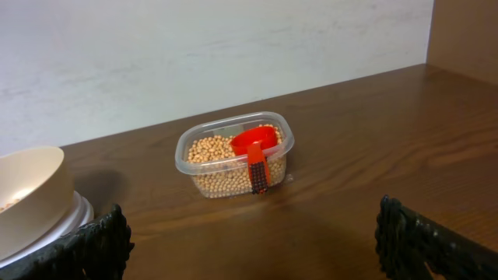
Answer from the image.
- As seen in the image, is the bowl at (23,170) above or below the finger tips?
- The bowl at (23,170) appears above the finger tips in the image.
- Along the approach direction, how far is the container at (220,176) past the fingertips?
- The approach-axis offset between the TCP and the container at (220,176) is 20.3 cm.
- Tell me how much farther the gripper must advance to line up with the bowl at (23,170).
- The forward offset of the bowl at (23,170) from the gripper's fingertips along the approach axis is 23.3 cm.
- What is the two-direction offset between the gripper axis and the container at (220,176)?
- The sideways and vertical offset from the gripper's axis to the container at (220,176) is 3.5 cm to the left and 10.7 cm down.
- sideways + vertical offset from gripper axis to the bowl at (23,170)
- To line the gripper up with the bowl at (23,170) in its own frame, it should move 32.2 cm to the left and 12.0 cm down.
